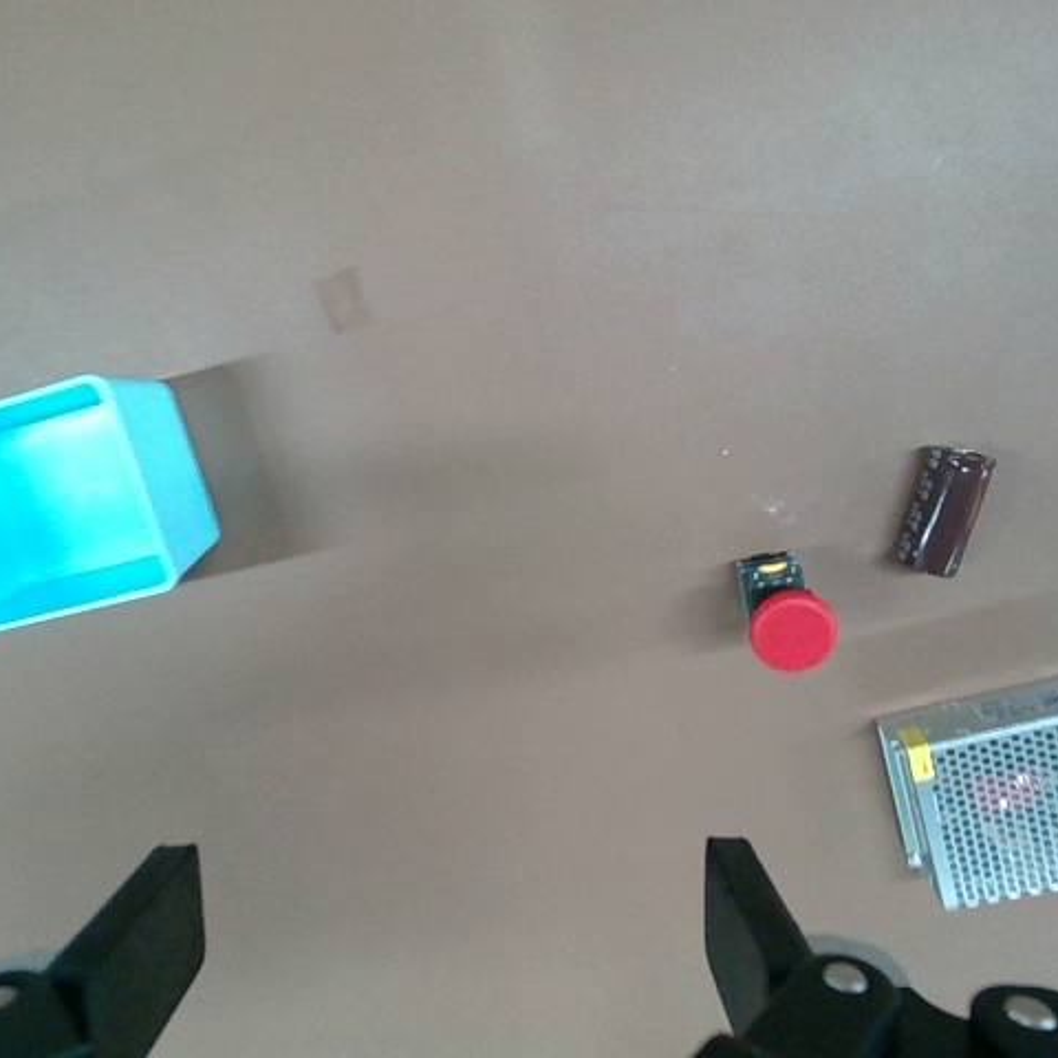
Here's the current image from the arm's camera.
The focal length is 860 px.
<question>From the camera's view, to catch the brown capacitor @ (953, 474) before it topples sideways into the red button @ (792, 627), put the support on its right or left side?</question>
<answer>Left.</answer>
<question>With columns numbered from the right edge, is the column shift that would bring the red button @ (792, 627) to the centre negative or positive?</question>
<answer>Positive.</answer>
